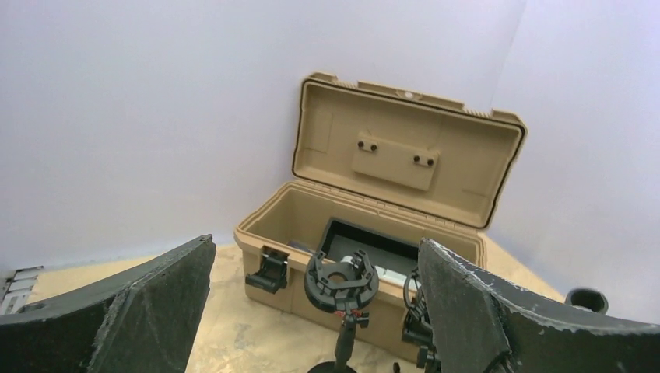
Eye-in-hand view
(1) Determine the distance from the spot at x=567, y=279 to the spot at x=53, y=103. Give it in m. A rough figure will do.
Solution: 1.16
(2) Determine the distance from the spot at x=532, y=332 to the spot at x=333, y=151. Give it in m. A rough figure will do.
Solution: 0.71
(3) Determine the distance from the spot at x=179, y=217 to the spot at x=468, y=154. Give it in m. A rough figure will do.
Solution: 0.65
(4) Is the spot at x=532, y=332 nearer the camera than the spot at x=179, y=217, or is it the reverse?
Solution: spot at x=532, y=332
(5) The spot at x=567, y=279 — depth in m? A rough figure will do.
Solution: 0.84
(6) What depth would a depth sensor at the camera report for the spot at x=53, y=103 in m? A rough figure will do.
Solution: 0.56
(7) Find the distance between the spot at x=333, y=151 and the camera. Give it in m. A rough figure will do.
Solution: 0.77
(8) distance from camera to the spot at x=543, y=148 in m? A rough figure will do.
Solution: 0.86
